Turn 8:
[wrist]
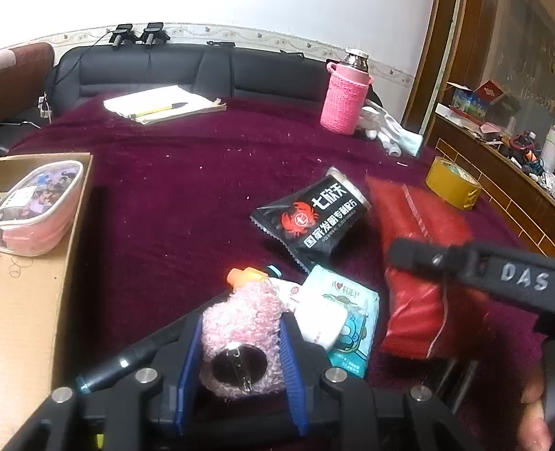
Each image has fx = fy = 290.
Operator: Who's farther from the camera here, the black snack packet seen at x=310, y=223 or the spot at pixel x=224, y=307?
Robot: Out of the black snack packet seen at x=310, y=223 and the spot at pixel x=224, y=307, the one further from the camera is the black snack packet seen at x=310, y=223.
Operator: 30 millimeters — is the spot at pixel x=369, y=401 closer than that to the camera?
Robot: no
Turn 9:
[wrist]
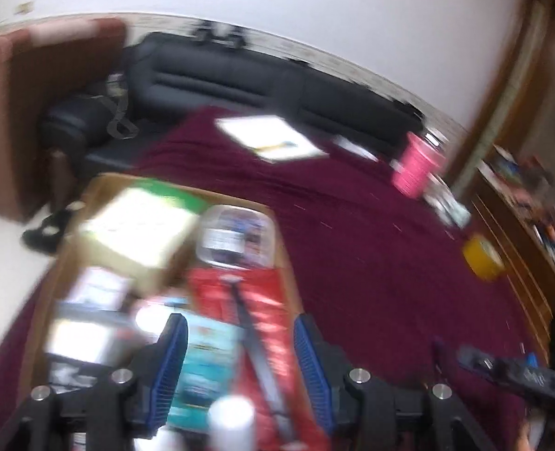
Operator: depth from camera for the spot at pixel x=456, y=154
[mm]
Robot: The spot at pixel x=456, y=154 is at a depth of 1616 millimeters.
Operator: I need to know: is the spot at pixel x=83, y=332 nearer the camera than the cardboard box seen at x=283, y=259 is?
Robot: yes
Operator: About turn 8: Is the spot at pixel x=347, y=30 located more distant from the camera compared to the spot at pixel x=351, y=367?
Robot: yes
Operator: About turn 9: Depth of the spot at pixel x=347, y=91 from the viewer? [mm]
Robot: Looking through the camera, the spot at pixel x=347, y=91 is about 1466 millimeters away.
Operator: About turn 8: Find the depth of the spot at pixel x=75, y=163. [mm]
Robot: The spot at pixel x=75, y=163 appears at a camera distance of 205 millimeters.
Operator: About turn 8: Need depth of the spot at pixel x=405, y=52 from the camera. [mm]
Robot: Measured from the camera, the spot at pixel x=405, y=52 is 1556 millimeters away.
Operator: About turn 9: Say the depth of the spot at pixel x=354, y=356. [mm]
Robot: The spot at pixel x=354, y=356 appears at a camera distance of 278 millimeters.
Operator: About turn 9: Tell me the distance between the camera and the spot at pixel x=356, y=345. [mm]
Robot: The distance between the lens and the spot at pixel x=356, y=345 is 290 millimeters.
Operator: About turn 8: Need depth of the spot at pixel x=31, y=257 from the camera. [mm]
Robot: The distance between the lens and the spot at pixel x=31, y=257 is 151 millimeters.
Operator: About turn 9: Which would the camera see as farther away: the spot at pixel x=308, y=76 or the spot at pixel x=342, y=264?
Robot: Ranking the spot at pixel x=308, y=76 and the spot at pixel x=342, y=264 by depth, the farther comes out as the spot at pixel x=308, y=76.
